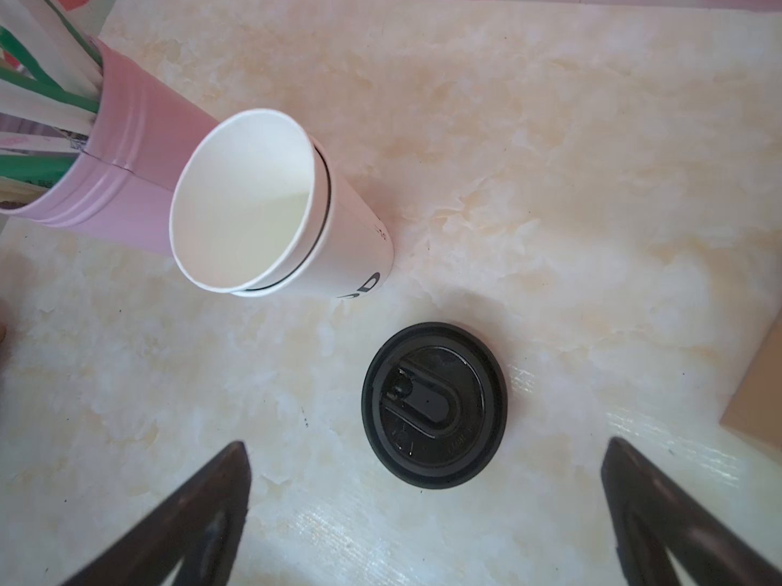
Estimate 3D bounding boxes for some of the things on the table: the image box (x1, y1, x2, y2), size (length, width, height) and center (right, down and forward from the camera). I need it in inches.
- black plastic cup lid: [361, 322, 507, 489]; [3.3, 3.2, 1.8]; [1.2, 2.4, 9.2] in

